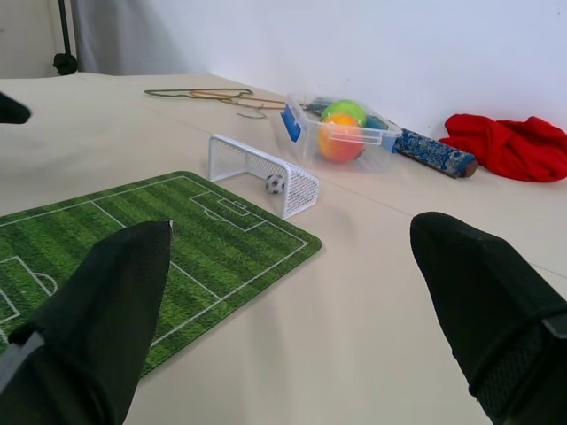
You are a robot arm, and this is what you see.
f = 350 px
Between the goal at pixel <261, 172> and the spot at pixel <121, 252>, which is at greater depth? The goal at pixel <261, 172>.
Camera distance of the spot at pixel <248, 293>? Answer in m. 0.240 m.
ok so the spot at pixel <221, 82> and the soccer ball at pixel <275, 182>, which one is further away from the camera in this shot The spot at pixel <221, 82>.
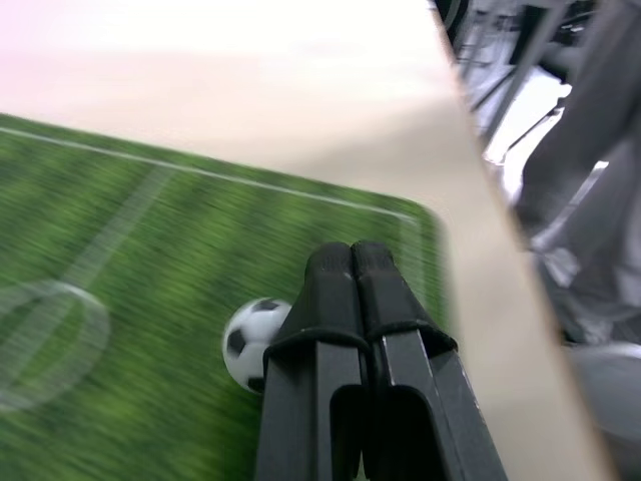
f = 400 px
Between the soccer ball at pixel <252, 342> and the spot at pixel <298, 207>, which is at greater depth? The spot at pixel <298, 207>.
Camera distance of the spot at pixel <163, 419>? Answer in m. 0.098 m.
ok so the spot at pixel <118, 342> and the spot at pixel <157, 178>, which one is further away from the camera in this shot The spot at pixel <157, 178>.
